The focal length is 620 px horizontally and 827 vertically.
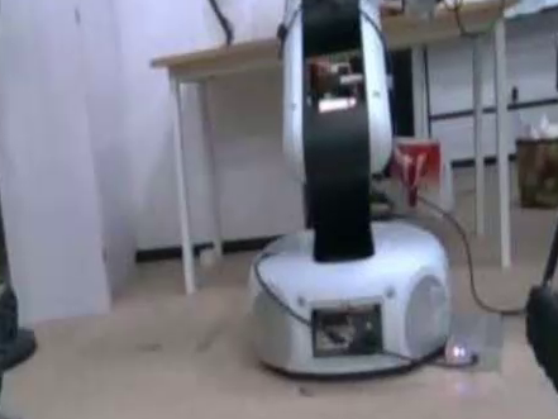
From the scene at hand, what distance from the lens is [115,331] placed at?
6.628 ft

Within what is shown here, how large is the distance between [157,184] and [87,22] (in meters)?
0.637

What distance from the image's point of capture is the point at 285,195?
2.682 metres

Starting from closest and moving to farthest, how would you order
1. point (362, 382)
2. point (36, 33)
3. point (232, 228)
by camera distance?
point (362, 382) < point (36, 33) < point (232, 228)

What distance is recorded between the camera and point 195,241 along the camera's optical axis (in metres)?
2.676

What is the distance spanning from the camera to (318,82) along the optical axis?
5.140 ft

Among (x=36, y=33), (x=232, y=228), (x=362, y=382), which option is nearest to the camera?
(x=362, y=382)

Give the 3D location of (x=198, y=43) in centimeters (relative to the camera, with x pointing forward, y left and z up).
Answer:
(266.4, 35.1, 52.5)

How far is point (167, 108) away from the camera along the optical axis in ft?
8.728

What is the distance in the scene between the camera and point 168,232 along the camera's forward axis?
106.93 inches

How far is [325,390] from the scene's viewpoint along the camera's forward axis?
1512 mm

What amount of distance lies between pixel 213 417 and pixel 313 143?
54.0 centimetres

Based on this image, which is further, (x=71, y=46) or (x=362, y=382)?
(x=71, y=46)

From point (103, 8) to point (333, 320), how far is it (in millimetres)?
1487

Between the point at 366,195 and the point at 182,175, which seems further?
the point at 182,175

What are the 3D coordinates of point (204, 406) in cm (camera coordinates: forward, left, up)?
(148.1, 18.5, -36.1)

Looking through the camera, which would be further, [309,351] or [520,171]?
[520,171]

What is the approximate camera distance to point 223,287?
233.6 cm

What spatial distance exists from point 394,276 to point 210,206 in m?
1.264

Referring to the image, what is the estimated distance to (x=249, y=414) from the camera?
4.712 ft

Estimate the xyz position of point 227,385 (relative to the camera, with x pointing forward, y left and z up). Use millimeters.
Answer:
(1585, 138, -342)

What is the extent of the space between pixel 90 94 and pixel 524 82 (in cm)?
227.1

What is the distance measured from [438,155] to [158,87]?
1.237 metres
